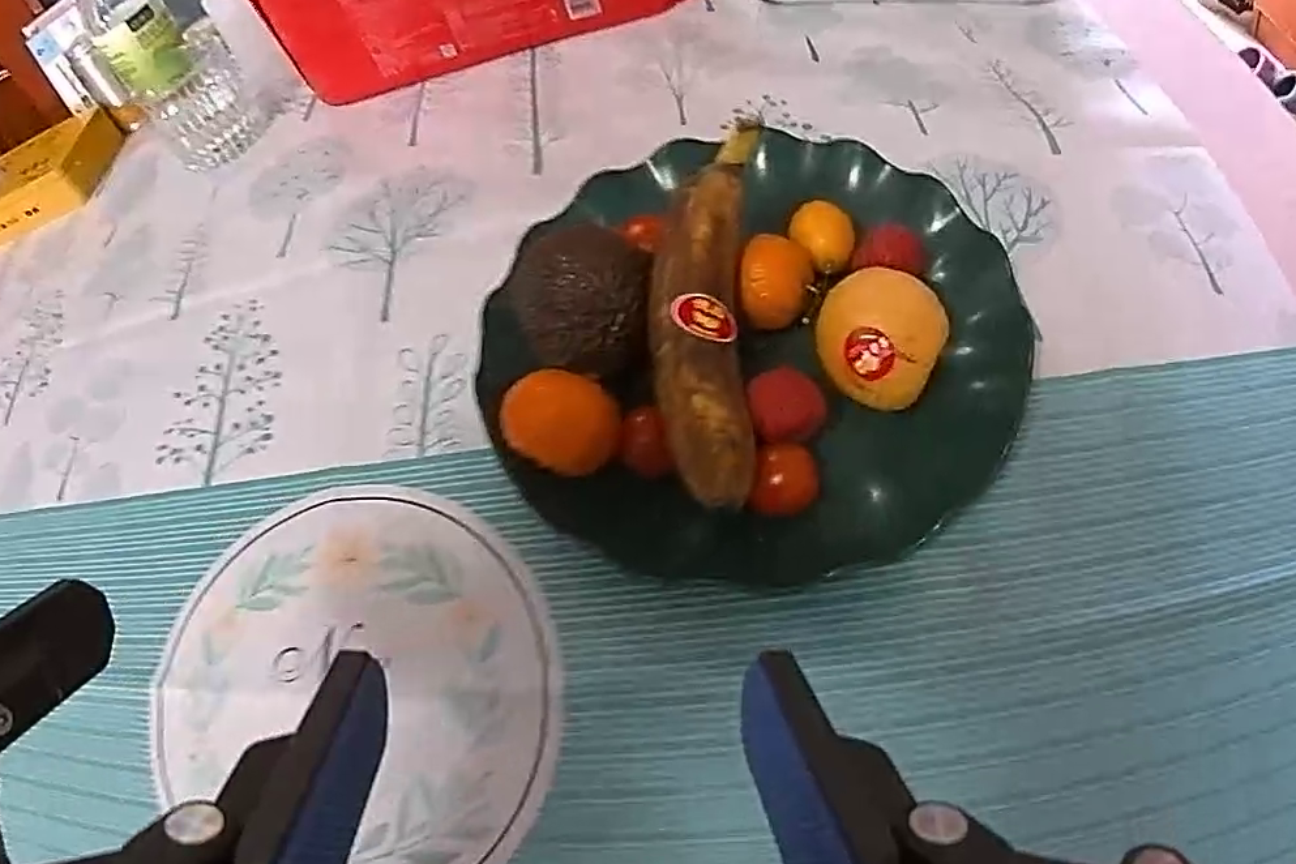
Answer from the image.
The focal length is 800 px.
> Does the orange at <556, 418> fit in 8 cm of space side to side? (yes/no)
yes
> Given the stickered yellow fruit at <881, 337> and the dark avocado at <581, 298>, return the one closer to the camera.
the stickered yellow fruit
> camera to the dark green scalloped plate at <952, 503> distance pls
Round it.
26 cm
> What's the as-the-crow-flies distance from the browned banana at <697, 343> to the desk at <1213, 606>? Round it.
24 cm
